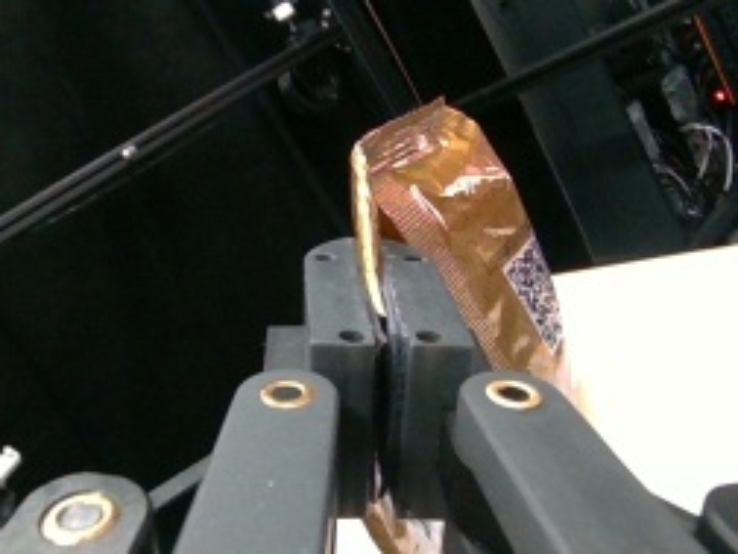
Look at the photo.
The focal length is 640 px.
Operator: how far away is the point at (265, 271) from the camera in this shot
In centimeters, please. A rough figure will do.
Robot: about 145 cm
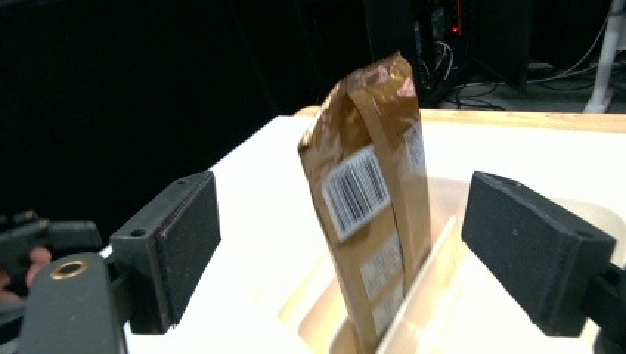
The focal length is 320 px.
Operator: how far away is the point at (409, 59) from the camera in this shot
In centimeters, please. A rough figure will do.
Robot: about 154 cm
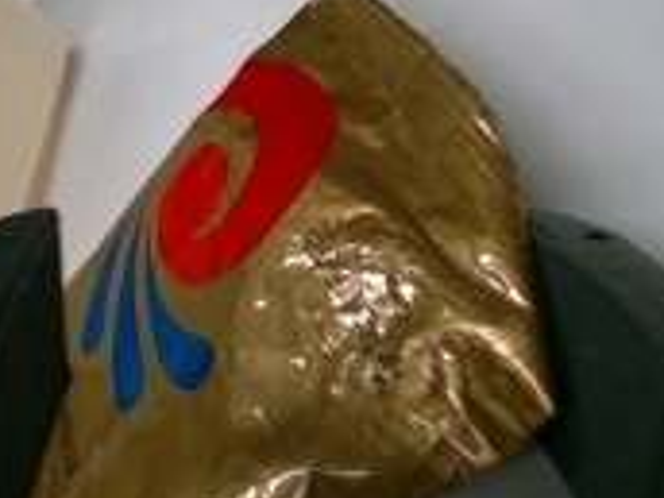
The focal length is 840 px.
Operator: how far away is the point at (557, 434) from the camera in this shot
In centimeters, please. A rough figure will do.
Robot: about 9 cm
